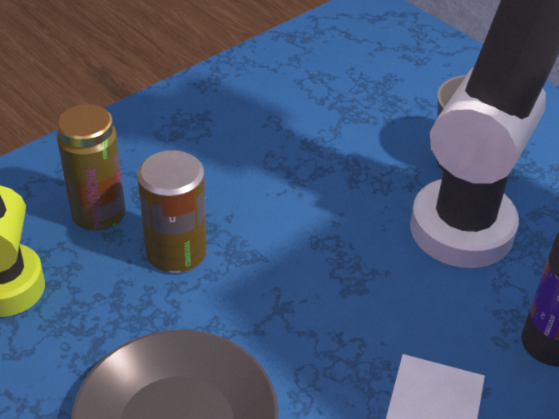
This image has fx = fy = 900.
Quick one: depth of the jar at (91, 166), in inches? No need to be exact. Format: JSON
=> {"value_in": 36}
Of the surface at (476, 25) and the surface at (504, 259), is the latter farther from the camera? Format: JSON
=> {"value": false}
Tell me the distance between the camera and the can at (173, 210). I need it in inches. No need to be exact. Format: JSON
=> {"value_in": 35}
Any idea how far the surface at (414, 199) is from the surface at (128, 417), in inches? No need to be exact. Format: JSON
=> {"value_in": 16}
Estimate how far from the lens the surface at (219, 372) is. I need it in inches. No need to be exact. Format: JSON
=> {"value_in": 34}
